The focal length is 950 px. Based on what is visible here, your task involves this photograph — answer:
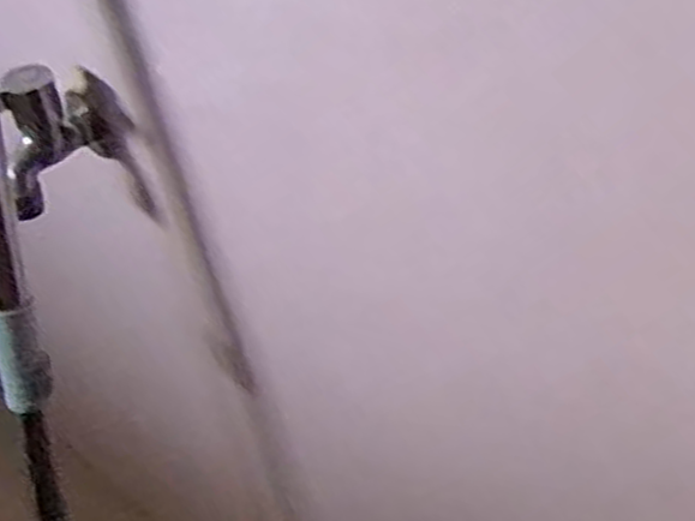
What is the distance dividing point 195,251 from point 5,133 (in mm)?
137

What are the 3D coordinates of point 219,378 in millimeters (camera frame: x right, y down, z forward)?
(-91, 84, 670)

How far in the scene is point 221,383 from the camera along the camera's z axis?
672mm

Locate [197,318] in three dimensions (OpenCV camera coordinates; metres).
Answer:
(-0.102, 0.040, 0.643)

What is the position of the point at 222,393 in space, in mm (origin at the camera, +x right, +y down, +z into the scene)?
(-90, 95, 678)

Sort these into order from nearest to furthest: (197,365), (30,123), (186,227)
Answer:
(30,123), (186,227), (197,365)

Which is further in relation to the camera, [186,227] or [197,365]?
[197,365]

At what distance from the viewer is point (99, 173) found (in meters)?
0.580

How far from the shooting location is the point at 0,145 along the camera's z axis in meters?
0.544

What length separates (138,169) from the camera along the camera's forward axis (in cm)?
56.3

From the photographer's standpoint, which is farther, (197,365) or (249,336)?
(197,365)

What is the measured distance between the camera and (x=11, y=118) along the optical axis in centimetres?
52.9

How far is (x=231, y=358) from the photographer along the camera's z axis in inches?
25.45

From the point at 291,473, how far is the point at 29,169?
0.243 m

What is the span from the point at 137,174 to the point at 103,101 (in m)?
0.047

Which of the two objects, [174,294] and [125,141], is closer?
[125,141]

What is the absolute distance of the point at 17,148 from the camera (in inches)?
21.53

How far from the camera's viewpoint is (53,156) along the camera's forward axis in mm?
560

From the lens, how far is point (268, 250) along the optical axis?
54.1 centimetres

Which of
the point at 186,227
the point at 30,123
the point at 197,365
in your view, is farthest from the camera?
the point at 197,365

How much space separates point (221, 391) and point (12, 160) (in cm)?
22.4

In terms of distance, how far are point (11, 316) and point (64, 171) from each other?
0.305 feet

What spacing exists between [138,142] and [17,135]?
0.224 feet
